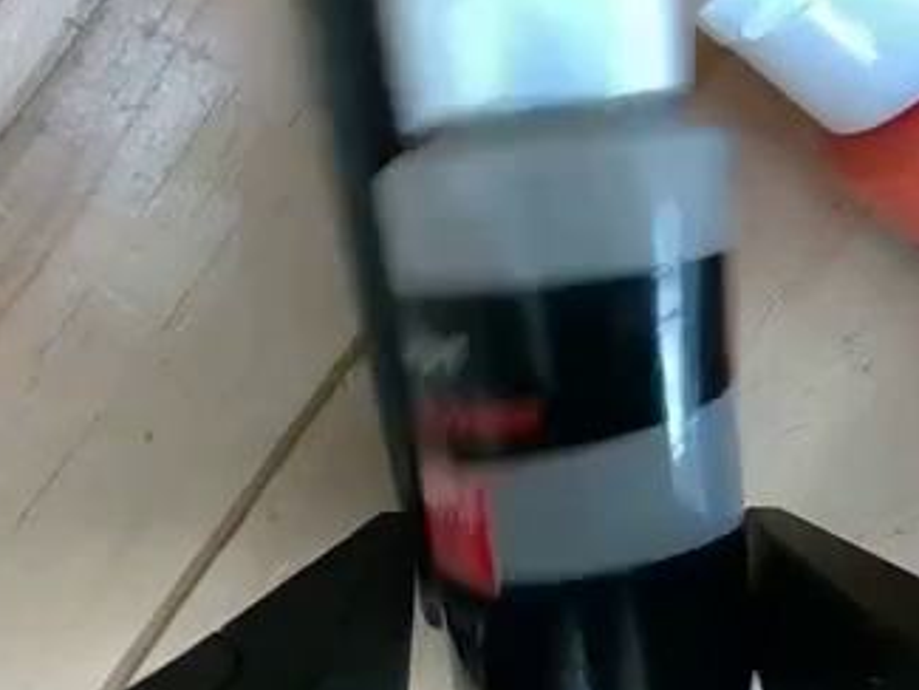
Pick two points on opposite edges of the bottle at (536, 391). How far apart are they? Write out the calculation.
Physical size ≈ 3.0 cm
Endpoints: (413, 398), (730, 381)
Size in pixels = sqrt((730 - 413)^2 + (398 - 381)^2) = 317 px
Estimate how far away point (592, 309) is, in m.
0.08
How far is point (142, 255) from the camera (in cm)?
10.2
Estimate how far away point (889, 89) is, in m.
0.09
